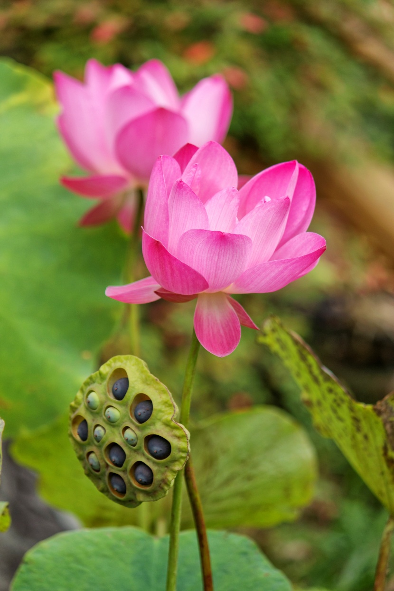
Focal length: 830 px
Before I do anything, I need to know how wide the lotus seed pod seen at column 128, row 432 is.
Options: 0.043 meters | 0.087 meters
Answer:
0.087 meters
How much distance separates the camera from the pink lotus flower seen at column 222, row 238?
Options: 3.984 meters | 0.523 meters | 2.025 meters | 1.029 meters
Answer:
0.523 meters
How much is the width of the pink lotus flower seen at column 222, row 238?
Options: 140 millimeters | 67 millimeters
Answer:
140 millimeters
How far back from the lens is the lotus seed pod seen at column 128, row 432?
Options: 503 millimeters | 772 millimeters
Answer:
503 millimeters
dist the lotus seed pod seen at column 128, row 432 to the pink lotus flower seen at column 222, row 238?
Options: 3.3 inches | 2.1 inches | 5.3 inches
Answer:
5.3 inches
